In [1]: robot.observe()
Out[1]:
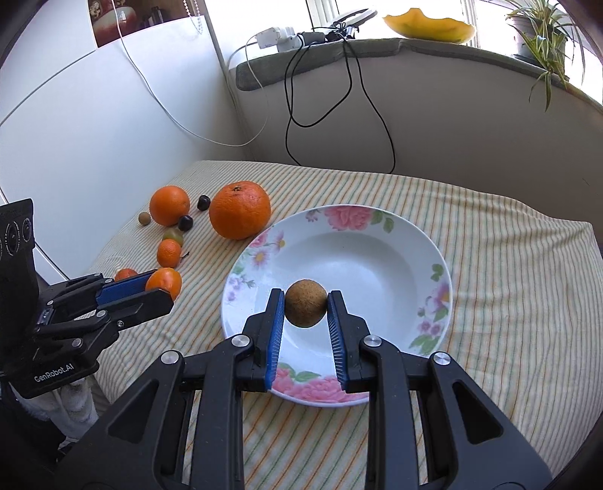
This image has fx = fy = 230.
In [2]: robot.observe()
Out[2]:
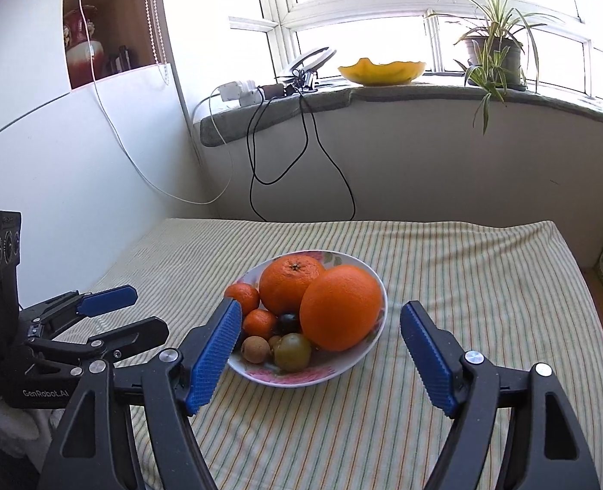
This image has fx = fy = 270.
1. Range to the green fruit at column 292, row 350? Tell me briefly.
Maybe 8.1 inches.
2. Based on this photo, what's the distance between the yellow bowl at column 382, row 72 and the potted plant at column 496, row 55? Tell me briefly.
Roughly 8.9 inches.
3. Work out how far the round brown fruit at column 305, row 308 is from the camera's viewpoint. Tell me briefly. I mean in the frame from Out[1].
Maybe 4.6 inches.
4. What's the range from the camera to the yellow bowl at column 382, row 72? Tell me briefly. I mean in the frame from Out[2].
The yellow bowl at column 382, row 72 sits about 16.3 inches away.
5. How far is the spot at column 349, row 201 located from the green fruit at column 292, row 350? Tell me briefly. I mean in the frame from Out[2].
About 18.2 inches, straight-line.
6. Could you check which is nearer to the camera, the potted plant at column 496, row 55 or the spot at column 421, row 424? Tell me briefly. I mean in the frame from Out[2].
That's the spot at column 421, row 424.
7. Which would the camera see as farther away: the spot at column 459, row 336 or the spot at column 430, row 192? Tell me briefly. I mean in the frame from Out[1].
The spot at column 430, row 192 is further.
